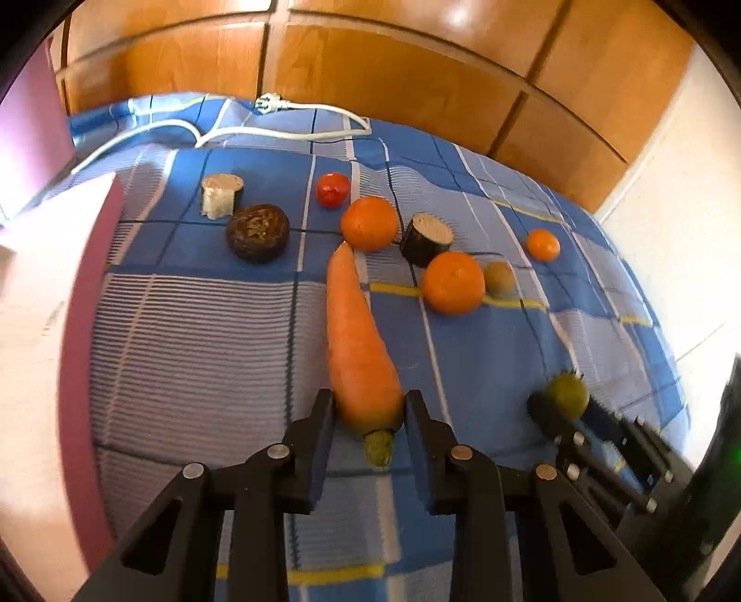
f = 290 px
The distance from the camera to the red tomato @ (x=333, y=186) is 0.19 metres.
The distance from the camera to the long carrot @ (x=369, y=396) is 0.11 metres.
